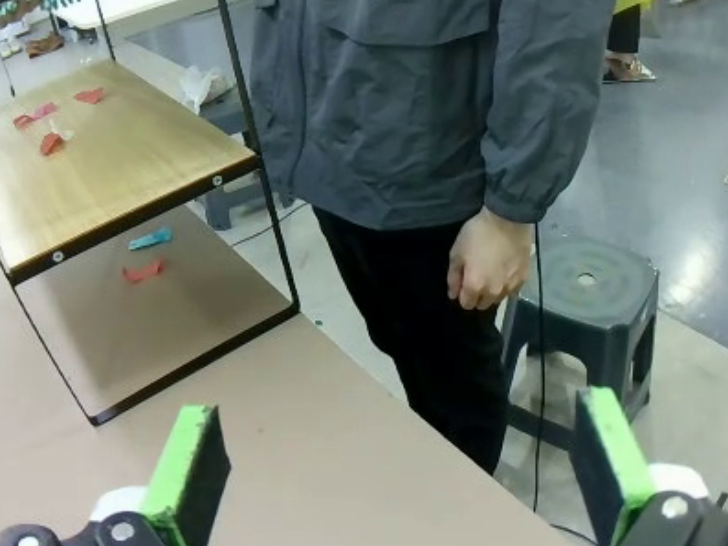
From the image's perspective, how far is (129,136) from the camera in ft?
1.802

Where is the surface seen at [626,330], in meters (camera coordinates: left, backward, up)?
(-0.488, -1.163, -0.113)

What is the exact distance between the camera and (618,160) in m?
2.339

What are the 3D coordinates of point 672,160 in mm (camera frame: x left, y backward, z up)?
(-1163, -2277, 412)

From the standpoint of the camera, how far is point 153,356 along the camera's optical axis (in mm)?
564

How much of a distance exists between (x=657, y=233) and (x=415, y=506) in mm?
1793

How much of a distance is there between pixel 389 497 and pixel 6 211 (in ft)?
1.193

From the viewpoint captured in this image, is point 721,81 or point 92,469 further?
point 721,81

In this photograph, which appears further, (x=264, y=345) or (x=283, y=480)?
(x=264, y=345)

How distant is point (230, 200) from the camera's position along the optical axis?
2.350m

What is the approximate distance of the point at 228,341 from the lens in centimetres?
56.2

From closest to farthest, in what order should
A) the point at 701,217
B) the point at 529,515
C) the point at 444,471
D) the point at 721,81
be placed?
the point at 529,515 < the point at 444,471 < the point at 701,217 < the point at 721,81

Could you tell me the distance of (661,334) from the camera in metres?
1.613

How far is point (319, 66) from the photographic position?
672 millimetres

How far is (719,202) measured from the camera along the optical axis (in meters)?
2.021

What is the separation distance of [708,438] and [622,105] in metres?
1.811

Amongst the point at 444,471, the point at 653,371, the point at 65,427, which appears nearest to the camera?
the point at 444,471

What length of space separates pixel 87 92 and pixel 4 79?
3.997 metres

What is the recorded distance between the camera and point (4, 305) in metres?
0.648

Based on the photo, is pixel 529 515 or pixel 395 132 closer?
pixel 529 515

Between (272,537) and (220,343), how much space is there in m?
0.197

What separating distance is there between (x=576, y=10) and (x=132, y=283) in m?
0.503

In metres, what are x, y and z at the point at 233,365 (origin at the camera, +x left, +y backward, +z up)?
(0.109, -0.546, -0.079)
